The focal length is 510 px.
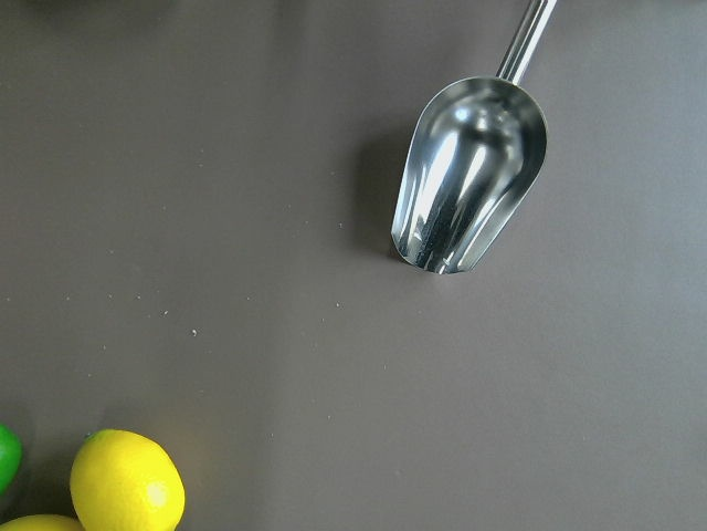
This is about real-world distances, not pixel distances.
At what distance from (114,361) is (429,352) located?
24.7 cm

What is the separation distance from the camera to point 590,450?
404mm

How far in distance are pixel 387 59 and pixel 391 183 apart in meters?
0.10

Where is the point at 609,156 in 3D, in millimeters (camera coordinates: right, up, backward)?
(210, 88, -421)

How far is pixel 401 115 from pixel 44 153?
28.9 cm

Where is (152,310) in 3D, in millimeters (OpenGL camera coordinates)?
(-159, -37, -402)

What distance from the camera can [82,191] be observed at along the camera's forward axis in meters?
0.41

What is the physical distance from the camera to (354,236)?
41.1cm

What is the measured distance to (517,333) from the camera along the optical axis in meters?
0.41

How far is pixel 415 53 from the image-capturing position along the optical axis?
0.42m

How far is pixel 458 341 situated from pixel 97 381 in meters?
0.28

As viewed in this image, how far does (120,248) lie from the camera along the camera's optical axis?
40.5 cm

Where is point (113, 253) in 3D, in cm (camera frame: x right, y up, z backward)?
(-19.1, 0.8, -40.5)

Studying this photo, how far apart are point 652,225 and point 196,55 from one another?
0.40 m

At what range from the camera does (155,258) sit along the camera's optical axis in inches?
15.95

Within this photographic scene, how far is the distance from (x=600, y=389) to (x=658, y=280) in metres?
0.10

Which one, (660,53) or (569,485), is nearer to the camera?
(569,485)

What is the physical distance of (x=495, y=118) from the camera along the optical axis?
1.272 feet

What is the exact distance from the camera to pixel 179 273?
1.329 ft
